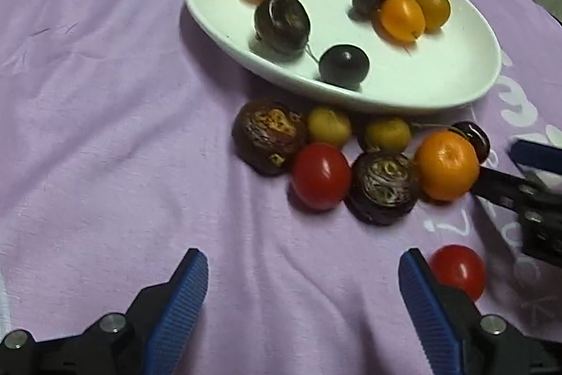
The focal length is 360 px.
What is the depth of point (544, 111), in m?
0.269
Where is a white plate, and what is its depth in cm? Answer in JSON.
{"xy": [454, 64], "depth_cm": 26.8}
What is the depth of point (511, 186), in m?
0.167
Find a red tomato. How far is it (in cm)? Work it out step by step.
Pixel: (322, 176)
Opposite edges: (321, 143), (321, 210)
Span in the image = 210 - 143 = 67 px
Actual span ~ 3.2 cm
Distance = focal length * actual span / span in the image = 360 * 3.2 / 67 = 17.2 cm
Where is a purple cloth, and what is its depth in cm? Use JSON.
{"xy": [61, 90], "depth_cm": 18.9}
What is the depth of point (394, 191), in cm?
17.1
